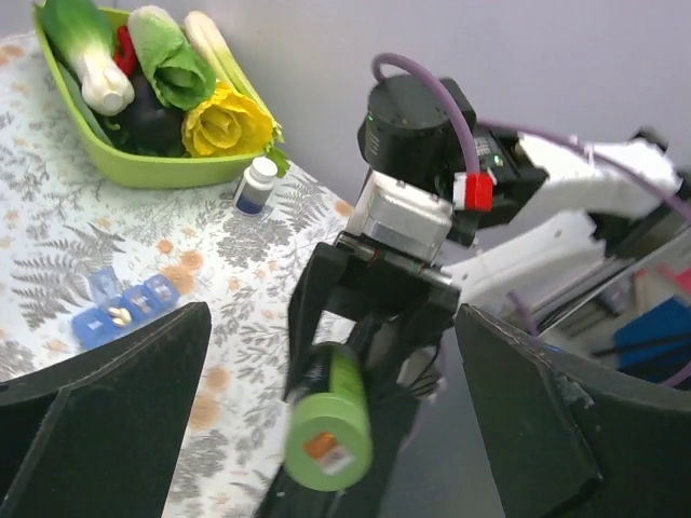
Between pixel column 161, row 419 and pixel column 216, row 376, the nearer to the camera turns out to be pixel column 161, row 419.
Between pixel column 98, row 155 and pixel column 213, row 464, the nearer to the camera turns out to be pixel column 213, row 464.
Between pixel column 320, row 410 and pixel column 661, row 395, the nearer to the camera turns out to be pixel column 661, row 395.
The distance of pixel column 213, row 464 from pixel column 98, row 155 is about 402 millimetres.
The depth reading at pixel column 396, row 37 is 669 millimetres.
